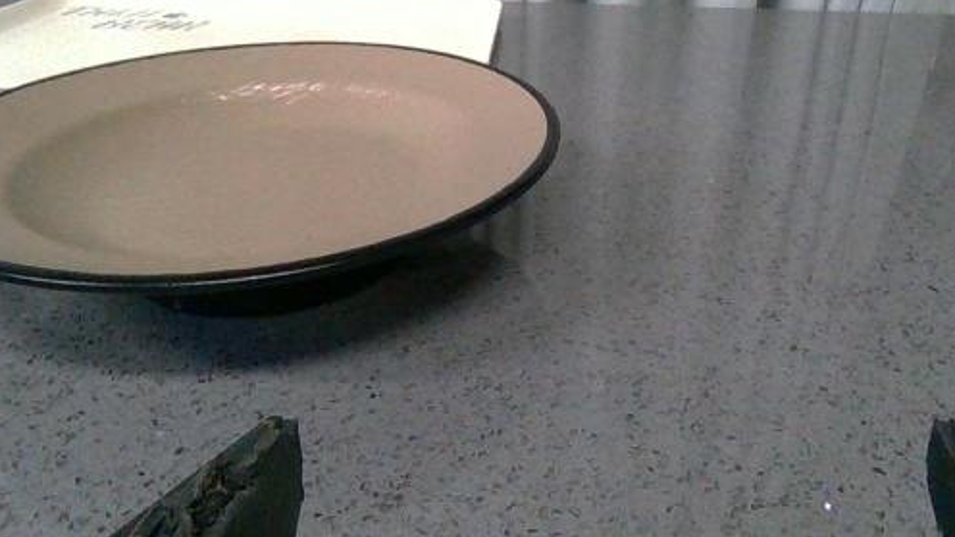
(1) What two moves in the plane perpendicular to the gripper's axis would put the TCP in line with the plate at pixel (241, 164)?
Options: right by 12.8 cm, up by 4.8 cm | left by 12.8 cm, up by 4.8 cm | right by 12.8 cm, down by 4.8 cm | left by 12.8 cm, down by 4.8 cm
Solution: left by 12.8 cm, down by 4.8 cm
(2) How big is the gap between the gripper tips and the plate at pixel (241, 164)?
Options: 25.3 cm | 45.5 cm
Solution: 25.3 cm
